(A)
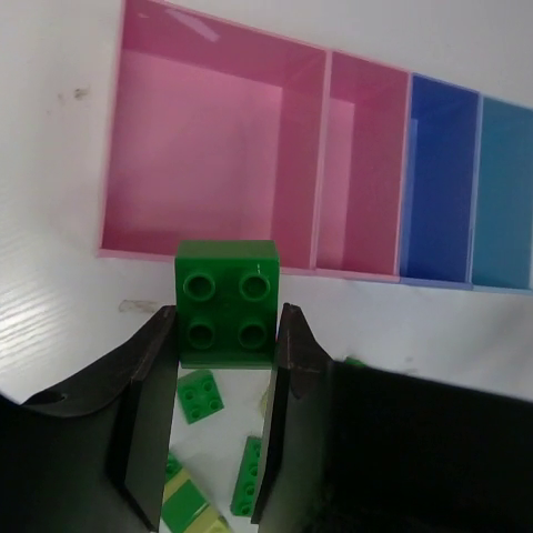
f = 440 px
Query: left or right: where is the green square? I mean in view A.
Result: Left
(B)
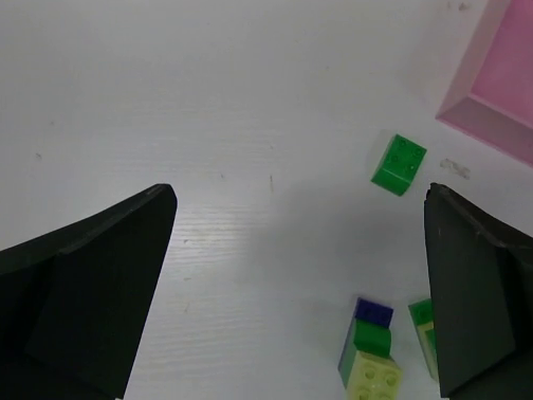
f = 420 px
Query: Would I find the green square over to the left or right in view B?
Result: Right
